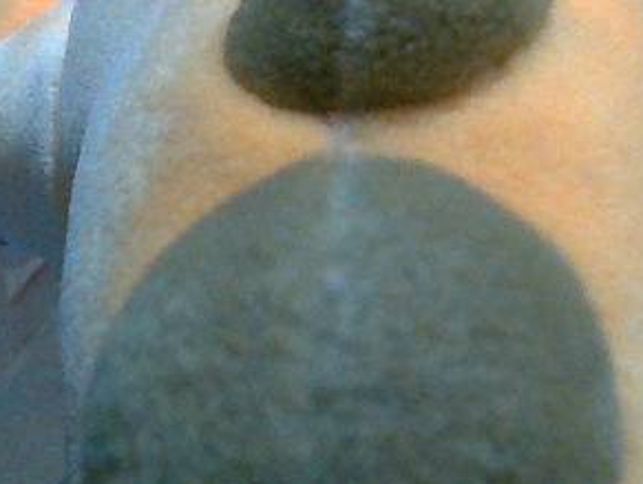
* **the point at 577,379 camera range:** 0.072 m.
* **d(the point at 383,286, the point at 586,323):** 0.018 m.
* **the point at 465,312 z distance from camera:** 0.071 m.
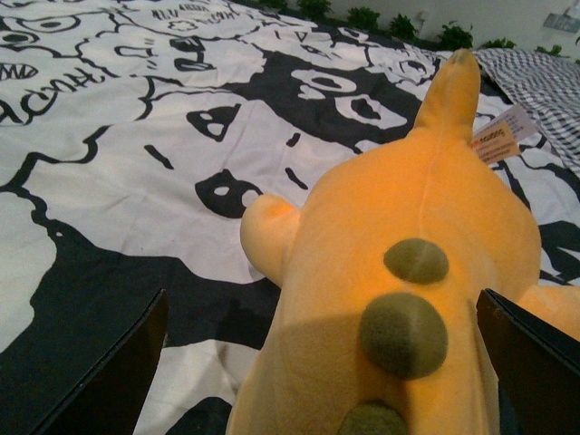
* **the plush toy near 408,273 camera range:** 0.105 m.
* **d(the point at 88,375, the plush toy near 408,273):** 0.083 m.
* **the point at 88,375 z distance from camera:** 0.068 m.
